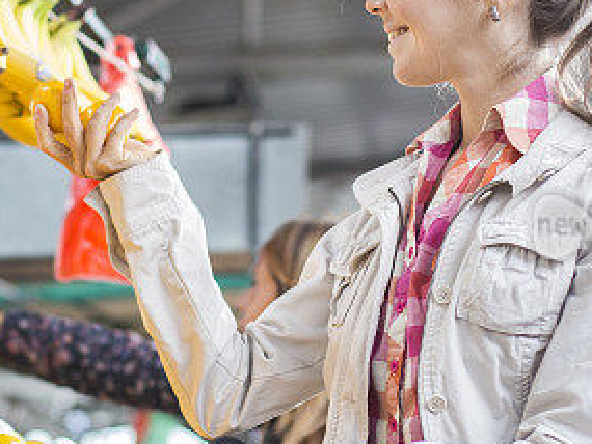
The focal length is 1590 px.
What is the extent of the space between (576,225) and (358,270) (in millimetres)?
331

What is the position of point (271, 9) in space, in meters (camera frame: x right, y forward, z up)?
(-0.17, 10.63, 1.42)

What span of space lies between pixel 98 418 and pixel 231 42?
33.2ft

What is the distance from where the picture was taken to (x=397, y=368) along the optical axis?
1816 mm

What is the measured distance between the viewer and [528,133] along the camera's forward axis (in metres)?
1.85

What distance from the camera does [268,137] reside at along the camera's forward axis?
480 cm

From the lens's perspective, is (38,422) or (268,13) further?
(38,422)

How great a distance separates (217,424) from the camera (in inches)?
77.7

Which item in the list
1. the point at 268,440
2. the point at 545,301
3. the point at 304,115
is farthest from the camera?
the point at 304,115

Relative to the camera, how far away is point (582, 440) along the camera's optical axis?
5.31 ft

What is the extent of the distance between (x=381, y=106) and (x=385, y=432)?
10.7 m

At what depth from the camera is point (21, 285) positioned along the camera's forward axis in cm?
554

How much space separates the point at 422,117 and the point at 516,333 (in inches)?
436

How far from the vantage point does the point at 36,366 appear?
369cm

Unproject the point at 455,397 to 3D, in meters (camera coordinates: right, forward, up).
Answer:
(0.17, 1.71, -0.19)

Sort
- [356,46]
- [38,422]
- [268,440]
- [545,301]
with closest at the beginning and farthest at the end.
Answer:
[545,301]
[268,440]
[356,46]
[38,422]

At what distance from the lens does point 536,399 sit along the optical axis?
167 cm

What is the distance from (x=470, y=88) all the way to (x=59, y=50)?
1.50 m

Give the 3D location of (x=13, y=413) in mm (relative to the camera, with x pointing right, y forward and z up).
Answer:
(-3733, 20782, -2544)

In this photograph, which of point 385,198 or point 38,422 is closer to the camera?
point 385,198

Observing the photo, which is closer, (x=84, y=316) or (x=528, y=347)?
(x=528, y=347)

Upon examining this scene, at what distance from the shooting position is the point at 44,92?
2169mm

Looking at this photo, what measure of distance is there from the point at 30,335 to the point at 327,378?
1.90m
